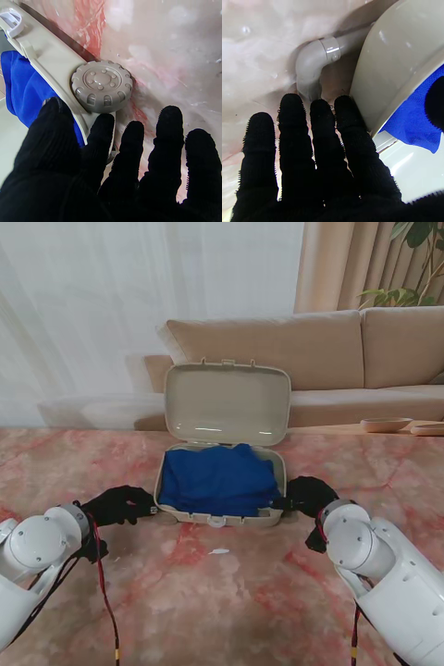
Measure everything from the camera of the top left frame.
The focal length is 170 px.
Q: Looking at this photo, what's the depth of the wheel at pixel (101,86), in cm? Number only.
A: 15.0
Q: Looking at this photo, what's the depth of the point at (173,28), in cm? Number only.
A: 11.5
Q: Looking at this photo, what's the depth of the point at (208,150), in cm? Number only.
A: 11.2
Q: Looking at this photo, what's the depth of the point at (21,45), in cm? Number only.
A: 17.5
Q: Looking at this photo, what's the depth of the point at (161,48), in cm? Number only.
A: 13.0
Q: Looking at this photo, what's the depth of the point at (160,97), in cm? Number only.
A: 15.9
